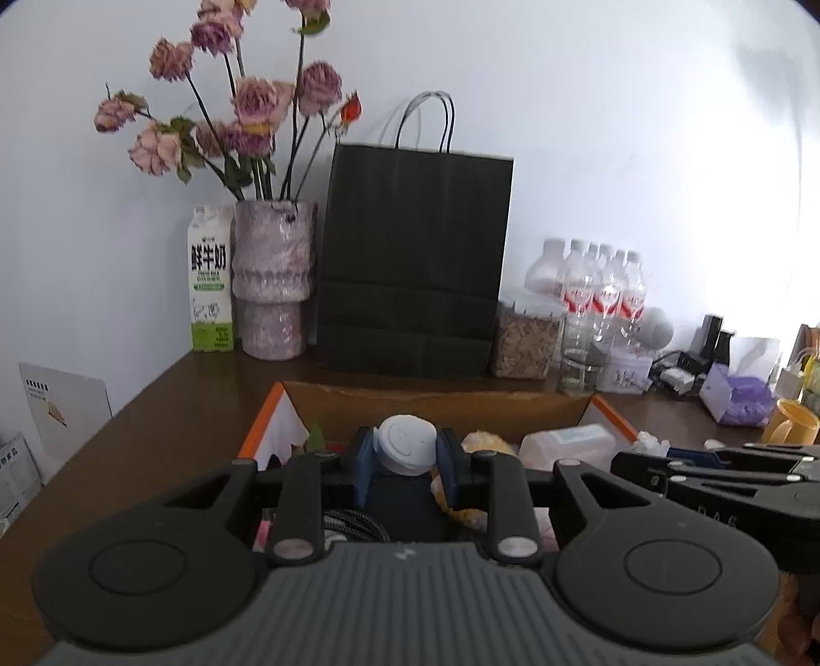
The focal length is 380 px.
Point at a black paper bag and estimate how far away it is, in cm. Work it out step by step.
Pixel: (414, 223)
Edges: (399, 373), (424, 151)
Apparent size = √((424 - 399)² + (373 - 151)²) = 223 px
Real size ≈ 32.7 cm
Depth = focal length × real size / apparent size = 380 × 32.7 / 223 = 55.7 cm
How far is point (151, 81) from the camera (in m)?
0.497
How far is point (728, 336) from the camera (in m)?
0.616
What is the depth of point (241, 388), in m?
0.477
